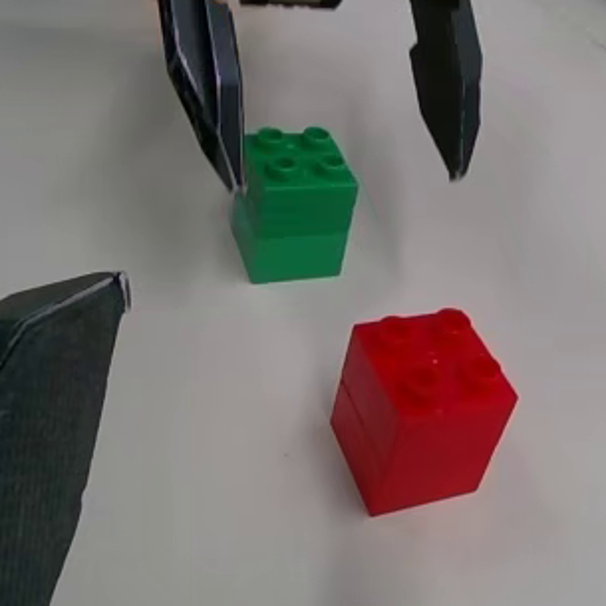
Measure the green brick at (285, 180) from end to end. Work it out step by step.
True size ≈ 3.2 cm
Opposite edges: (248, 183), (355, 177)
Size in pixels = √((355 − 248)² + (183 − 177)²) = 107 px
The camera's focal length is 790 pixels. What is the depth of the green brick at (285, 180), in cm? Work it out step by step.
Depth = focal length × true size / size in pixels = 790 × 3.2 / 107 = 23.6 cm
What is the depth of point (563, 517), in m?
0.20
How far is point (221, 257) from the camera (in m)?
0.26
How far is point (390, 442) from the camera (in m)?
0.18
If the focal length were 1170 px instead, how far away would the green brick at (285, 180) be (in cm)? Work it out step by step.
Depth = focal length × true size / size in pixels = 1170 × 3.2 / 107 = 35.0 cm
